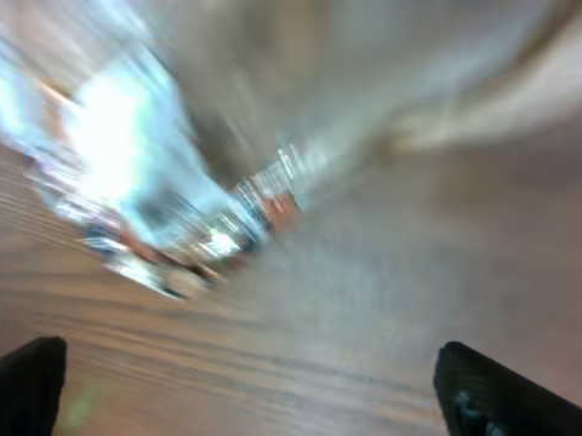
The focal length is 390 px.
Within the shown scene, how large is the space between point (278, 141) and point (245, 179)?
0.062 ft

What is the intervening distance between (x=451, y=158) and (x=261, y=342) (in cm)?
10.5

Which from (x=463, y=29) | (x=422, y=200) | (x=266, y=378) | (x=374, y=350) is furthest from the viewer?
(x=266, y=378)

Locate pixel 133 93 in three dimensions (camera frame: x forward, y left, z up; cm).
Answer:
(13.2, 5.5, 4.3)

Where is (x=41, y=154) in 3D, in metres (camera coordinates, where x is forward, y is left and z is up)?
(0.155, 0.105, 0.027)

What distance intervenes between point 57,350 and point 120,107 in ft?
0.283

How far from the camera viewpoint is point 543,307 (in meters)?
0.128

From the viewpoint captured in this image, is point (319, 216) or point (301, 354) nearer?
point (319, 216)

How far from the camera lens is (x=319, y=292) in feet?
0.488

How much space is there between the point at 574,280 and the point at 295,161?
0.292 feet

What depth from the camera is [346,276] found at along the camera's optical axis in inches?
5.60

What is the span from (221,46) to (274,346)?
119 mm

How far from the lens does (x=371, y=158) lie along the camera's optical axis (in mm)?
122

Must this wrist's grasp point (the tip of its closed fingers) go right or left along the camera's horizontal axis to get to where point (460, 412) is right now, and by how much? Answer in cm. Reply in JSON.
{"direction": "right", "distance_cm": 4.6}

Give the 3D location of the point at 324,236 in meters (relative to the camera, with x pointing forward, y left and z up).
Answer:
(0.138, -0.011, -0.006)

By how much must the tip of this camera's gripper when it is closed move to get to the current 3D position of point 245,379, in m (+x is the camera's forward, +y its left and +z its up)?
(0.087, 0.012, -0.041)

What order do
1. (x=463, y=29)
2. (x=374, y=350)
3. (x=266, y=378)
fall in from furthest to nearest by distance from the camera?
(x=266, y=378) > (x=374, y=350) > (x=463, y=29)

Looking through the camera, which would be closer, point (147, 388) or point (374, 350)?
point (374, 350)

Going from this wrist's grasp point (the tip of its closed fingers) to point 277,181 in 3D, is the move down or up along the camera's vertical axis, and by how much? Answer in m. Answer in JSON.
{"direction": "up", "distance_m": 0.047}

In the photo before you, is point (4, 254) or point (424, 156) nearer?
point (424, 156)

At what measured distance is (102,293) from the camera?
18.4 centimetres

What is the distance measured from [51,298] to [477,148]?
206mm

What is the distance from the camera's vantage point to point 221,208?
14.4cm

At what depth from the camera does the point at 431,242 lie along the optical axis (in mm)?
129

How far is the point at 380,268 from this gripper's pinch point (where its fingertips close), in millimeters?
61

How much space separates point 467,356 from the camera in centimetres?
8.6

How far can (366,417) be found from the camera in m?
0.170
